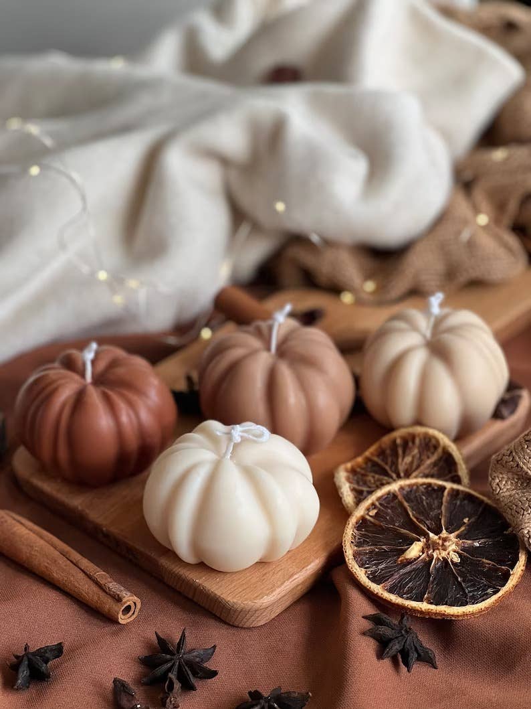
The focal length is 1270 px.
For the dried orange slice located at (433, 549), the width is 7 cm.
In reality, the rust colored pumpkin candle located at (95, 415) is 6 cm wide.
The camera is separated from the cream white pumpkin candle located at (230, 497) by 44 cm.
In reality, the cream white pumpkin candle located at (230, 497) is 6 cm wide.
